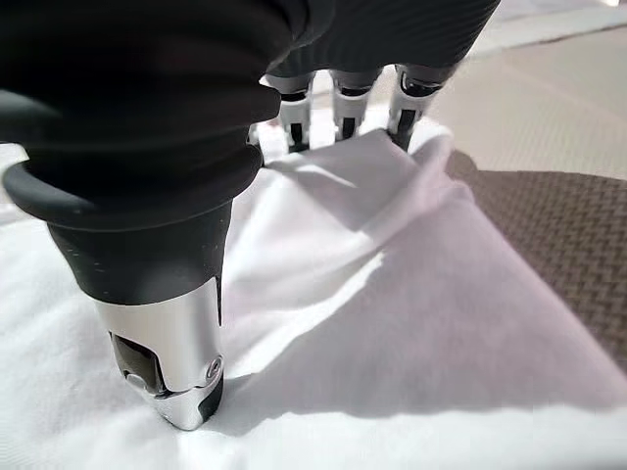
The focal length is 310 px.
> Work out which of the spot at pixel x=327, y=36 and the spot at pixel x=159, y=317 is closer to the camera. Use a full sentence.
Of the spot at pixel x=159, y=317 and the spot at pixel x=327, y=36, the one nearer the lens is the spot at pixel x=159, y=317.
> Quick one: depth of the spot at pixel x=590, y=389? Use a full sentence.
The camera sees the spot at pixel x=590, y=389 at a depth of 9.6 cm.
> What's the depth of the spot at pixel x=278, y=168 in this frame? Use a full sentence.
The spot at pixel x=278, y=168 appears at a camera distance of 15.8 cm.
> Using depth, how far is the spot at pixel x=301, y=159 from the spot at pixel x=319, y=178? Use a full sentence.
The vector from the spot at pixel x=301, y=159 to the spot at pixel x=319, y=178 has a length of 1.7 cm.
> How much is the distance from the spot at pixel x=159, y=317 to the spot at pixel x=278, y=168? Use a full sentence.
The spot at pixel x=278, y=168 lies at a distance from the spot at pixel x=159, y=317 of about 11.0 cm.
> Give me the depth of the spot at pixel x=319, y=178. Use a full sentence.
The z-distance from the camera to the spot at pixel x=319, y=178 is 15.1 cm.
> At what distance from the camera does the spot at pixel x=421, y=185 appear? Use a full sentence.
Seen from the camera, the spot at pixel x=421, y=185 lies at a depth of 14.1 cm.
